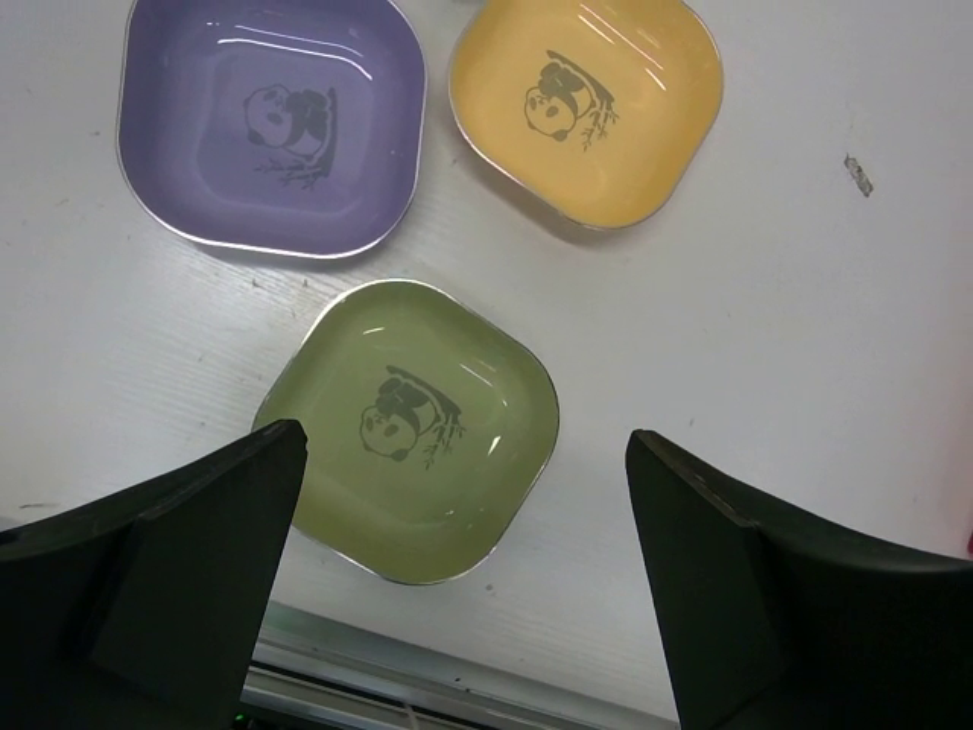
> Is the lavender plate located at (271, 113) or the green dish located at (427, 411) located farther from the gripper's fingertips?
the lavender plate
> To bring the lavender plate located at (271, 113) to the yellow plate located at (589, 99), is the motion to the right or to the left in the image?
right
> From what you can see on screen, is the yellow plate located at (589, 99) up or down from the green dish located at (427, 411)?
up
